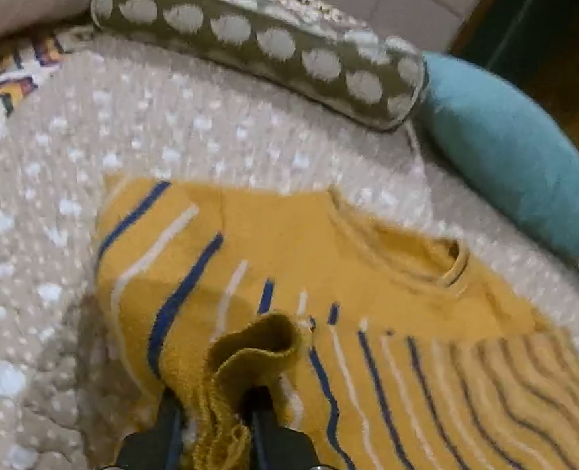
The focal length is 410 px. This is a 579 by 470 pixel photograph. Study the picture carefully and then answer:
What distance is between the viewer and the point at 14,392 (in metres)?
0.142

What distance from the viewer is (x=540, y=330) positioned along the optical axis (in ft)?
1.177

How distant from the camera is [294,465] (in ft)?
0.265

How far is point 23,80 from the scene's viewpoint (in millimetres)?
320

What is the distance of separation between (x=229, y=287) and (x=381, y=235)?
0.544 feet

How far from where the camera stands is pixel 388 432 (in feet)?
0.675

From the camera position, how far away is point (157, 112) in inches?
13.71

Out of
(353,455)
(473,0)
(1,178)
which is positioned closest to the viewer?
(353,455)

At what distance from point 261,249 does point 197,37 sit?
1.017 feet

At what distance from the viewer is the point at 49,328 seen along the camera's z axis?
0.564ft

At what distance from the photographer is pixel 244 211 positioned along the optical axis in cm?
27.5

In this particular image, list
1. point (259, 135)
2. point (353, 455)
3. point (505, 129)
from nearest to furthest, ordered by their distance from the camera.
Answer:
point (353, 455) → point (259, 135) → point (505, 129)

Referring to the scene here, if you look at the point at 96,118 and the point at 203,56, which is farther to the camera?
the point at 203,56

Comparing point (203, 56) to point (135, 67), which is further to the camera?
point (203, 56)

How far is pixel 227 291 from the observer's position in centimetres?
20.6

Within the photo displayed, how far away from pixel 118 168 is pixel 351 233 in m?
0.180

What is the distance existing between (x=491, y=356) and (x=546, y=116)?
1.624 ft

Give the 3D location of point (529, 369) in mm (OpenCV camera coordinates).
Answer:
(222, 109, 309)

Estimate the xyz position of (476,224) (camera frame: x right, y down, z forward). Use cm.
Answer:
(23.3, -2.0, 47.1)

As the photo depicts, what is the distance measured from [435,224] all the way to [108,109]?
34.4cm

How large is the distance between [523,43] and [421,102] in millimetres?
2986

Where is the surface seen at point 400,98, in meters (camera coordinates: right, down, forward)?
(0.138, -0.167, 0.466)

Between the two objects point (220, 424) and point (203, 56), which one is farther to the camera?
point (203, 56)
